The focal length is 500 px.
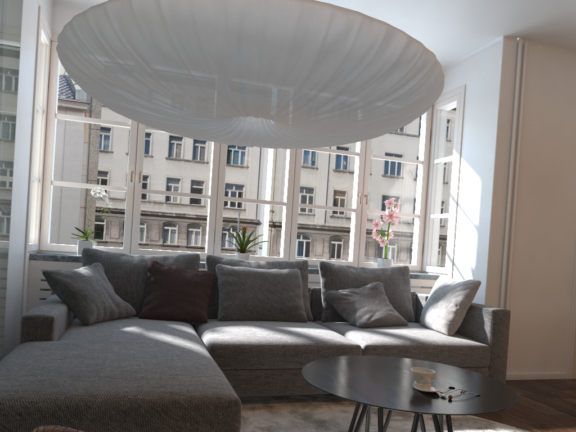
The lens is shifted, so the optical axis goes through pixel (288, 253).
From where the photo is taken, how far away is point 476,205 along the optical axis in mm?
4201

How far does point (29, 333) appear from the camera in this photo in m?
2.50

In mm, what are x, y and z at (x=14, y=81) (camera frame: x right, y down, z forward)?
(-1598, -1005, 2905)

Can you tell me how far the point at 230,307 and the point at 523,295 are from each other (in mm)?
2459

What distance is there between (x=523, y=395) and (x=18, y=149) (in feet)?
12.7

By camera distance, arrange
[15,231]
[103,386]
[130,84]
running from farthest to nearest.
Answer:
[15,231], [103,386], [130,84]

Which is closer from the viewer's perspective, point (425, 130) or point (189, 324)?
point (189, 324)

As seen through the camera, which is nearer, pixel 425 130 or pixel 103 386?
pixel 103 386

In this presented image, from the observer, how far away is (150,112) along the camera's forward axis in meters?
1.90

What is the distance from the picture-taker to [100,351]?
90.8 inches

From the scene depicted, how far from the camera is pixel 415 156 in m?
52.7

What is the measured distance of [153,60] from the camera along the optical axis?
4.84 feet

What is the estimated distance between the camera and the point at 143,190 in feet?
13.6

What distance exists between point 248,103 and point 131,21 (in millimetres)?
442

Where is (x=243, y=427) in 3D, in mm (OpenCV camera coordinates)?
(-234, 921, 2635)

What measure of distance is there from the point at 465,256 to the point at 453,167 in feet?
2.78

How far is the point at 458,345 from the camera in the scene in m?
3.32

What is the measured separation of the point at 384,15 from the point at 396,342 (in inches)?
96.7

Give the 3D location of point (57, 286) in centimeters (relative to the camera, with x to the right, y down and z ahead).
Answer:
(-138, 20, 298)

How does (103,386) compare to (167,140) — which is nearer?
(103,386)

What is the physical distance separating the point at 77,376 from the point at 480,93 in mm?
3856

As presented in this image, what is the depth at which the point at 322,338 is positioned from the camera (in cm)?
311

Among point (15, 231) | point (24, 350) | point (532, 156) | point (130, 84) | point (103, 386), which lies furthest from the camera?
point (532, 156)
